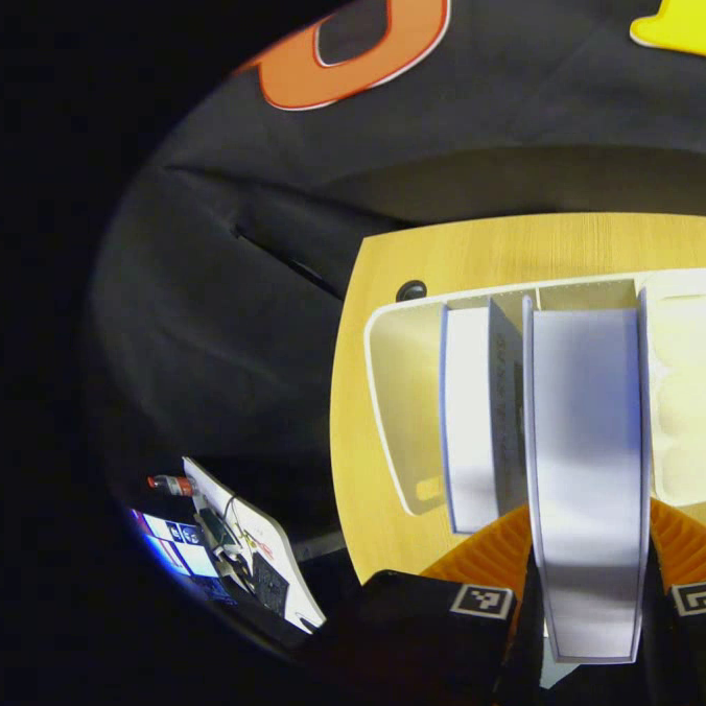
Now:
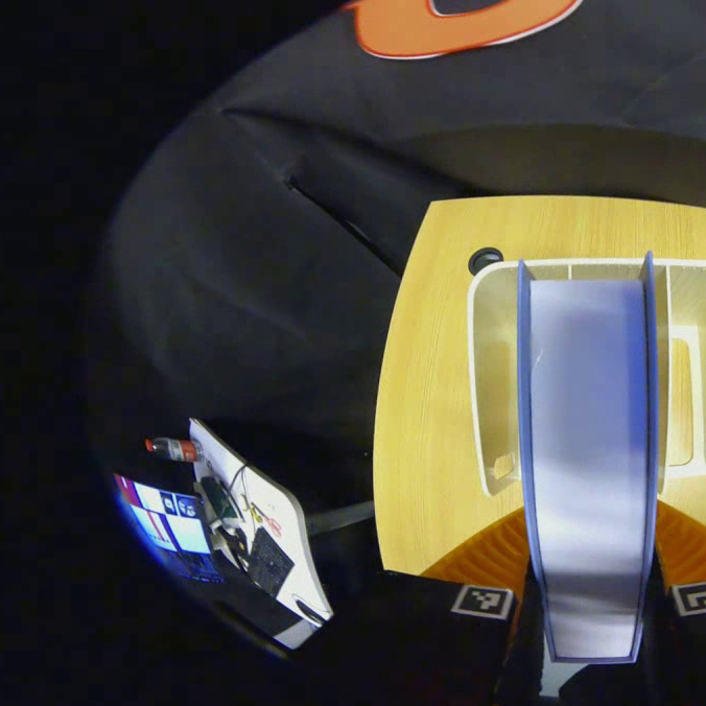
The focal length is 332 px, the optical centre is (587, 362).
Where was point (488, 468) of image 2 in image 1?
[409, 492]
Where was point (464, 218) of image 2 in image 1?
[391, 252]
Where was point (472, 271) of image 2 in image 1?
[399, 304]
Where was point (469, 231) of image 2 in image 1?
[396, 265]
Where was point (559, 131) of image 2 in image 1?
[458, 158]
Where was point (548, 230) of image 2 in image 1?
[467, 256]
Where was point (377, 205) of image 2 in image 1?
[321, 245]
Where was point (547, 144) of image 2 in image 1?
[452, 173]
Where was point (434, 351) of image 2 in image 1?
hidden
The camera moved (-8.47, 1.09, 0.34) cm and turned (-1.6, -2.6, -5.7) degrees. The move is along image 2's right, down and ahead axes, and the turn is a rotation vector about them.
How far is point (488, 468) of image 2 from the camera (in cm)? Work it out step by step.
Match in image 1: (409, 492)
Lens distortion: too large to triangulate
Estimated depth ~ 27.0 cm
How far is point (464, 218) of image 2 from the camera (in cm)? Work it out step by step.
Match in image 1: (391, 252)
Lens distortion: too large to triangulate
Estimated depth ~ 46.1 cm
